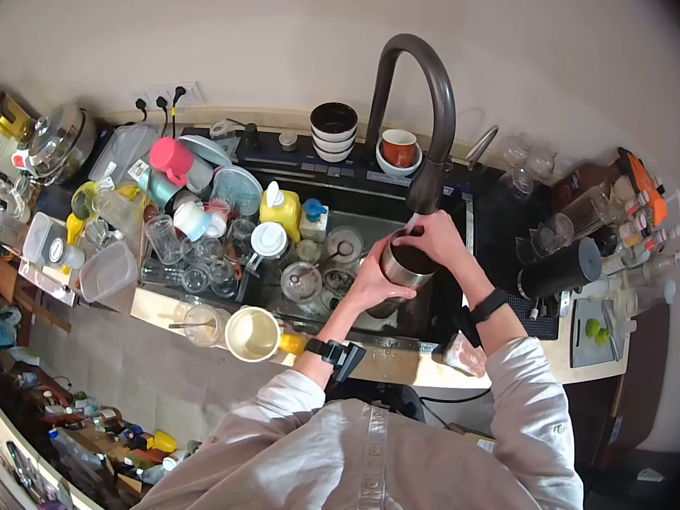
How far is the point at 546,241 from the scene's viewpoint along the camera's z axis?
527 mm

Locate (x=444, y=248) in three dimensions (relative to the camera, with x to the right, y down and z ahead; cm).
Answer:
(16.4, -0.9, 43.1)

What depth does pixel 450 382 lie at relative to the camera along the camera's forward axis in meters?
0.536

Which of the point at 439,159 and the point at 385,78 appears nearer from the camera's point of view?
the point at 439,159

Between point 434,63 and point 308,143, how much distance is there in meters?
0.382

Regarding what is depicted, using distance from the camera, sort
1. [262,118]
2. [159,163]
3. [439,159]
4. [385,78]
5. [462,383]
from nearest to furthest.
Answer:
1. [439,159]
2. [385,78]
3. [159,163]
4. [462,383]
5. [262,118]

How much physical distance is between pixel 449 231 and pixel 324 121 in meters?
0.325

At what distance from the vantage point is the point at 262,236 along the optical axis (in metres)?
0.562

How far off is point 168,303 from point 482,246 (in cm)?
72.8

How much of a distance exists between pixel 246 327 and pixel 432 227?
1.242ft

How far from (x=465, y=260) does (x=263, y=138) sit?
0.488 m

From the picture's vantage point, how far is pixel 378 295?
0.457 meters

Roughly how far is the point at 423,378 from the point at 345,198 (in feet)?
1.881

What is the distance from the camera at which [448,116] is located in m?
0.288

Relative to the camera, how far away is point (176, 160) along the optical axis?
0.502m

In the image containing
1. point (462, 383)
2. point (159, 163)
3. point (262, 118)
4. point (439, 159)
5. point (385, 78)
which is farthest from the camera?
point (262, 118)

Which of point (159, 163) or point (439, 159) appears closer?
point (439, 159)

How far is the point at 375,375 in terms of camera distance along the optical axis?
53.6cm

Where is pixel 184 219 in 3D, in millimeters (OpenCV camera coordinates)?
(-306, -69, 504)

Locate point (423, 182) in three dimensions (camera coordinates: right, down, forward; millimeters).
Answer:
(116, -98, 374)

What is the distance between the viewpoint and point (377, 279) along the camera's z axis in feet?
1.533

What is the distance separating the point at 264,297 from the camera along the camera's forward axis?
29.35 inches
